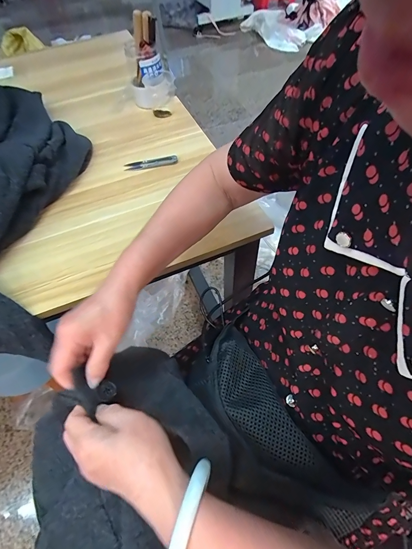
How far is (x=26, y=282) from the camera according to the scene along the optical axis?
42.7cm

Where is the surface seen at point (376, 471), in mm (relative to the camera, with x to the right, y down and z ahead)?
(161, 185, 272)

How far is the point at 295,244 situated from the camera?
264 millimetres

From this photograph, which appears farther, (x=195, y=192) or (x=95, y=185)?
(x=95, y=185)

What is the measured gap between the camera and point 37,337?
40.5 cm

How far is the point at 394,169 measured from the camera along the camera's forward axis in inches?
6.80

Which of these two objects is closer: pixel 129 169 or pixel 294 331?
pixel 294 331

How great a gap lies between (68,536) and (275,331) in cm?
32.4

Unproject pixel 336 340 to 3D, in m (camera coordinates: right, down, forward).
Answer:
(0.104, 0.053, 0.232)

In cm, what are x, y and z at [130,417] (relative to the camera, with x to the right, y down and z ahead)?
(-6.6, 12.4, 25.0)

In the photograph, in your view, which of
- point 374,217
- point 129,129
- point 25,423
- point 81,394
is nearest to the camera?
point 374,217

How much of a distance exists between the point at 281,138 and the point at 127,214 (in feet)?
1.021

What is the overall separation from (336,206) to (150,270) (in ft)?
0.651

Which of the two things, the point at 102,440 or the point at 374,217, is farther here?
the point at 102,440

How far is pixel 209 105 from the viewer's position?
2020 millimetres

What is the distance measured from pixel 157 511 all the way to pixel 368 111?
309mm

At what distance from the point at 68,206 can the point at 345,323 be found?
0.480 meters

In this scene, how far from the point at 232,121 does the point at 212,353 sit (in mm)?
1920

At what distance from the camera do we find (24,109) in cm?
62.5

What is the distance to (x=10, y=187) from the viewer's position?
0.446 metres

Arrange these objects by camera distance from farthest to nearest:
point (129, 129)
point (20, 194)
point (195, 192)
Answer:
point (129, 129) > point (20, 194) > point (195, 192)

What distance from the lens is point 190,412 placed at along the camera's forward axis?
0.296 m

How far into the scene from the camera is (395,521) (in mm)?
333
